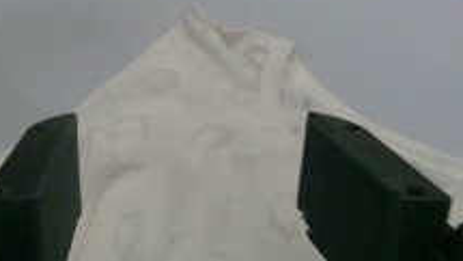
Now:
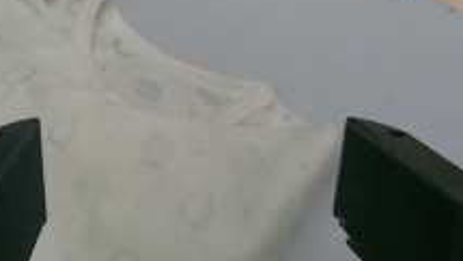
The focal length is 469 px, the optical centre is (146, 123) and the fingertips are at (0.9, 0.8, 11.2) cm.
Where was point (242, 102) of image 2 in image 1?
out of view
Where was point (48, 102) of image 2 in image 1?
[253, 173]
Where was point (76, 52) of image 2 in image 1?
[268, 112]
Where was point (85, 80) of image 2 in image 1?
[289, 148]
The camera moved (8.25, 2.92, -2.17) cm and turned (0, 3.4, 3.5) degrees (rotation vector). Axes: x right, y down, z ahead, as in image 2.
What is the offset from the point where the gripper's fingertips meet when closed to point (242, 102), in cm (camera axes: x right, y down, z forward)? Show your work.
Match in image 1: out of view, so can't triangulate
Depth by eye ≈ 22.5 cm
Right of the camera = (x - centre x) × depth / focal length = (242 - 146) × 22.5 / 469 = 4.6 cm
Down from the camera = (y - centre y) × depth / focal length = (102 - 123) × 22.5 / 469 = -1.0 cm
Offset = (right, down, depth) - fingertips = (4.6, -1.0, 22.5) - (0.9, 0.8, 11.2) = (3.7, -1.8, 11.3) cm
Would closing now pinch that exact spot? no
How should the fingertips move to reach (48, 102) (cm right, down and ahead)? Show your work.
Match in image 1: (253, 173)
Lens distortion: small
Without the rotation = (253, 173) rotated by (0, -3.4, -3.5) degrees = (227, 167)
Shift in x = 227 - 48 = 179 px
Pixels from centre = 227 - 146 = 81 px
Depth = (focal length × move right - pixels from centre × move ahead) / shift = (469 × 8.25 - 81 × (-2.17)) / 179 = (3869.25 - (-175.77)) / 179 = 4045.02 / 179 = 22.6 cm
Right of the camera = (x - centre x) × depth / focal length = (48 - 146) × 22.6 / 469 = -4.7 cm
Down from the camera = (y - centre y) × depth / focal length = (102 - 123) × 22.6 / 469 = -1.0 cm
Offset = (right, down, depth) - fingertips = (-4.7, -1.0, 22.6) - (0.9, 0.8, 11.2) = (-5.6, -1.8, 11.4) cm
Would closing now pinch that exact spot? no
